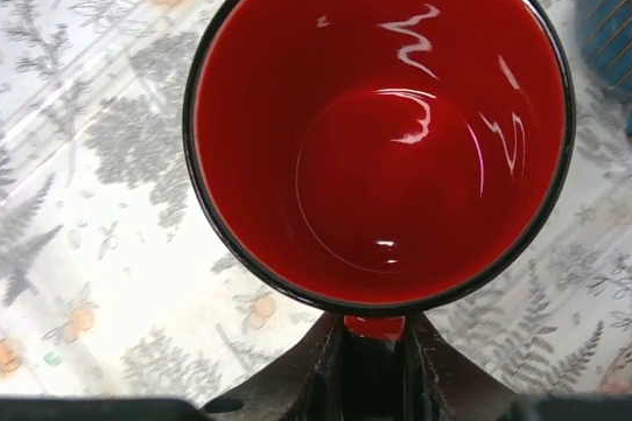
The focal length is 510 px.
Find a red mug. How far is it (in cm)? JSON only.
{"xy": [380, 103], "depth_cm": 16.6}
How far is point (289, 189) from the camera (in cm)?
16.3
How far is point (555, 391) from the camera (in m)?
0.235
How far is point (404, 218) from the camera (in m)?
0.170
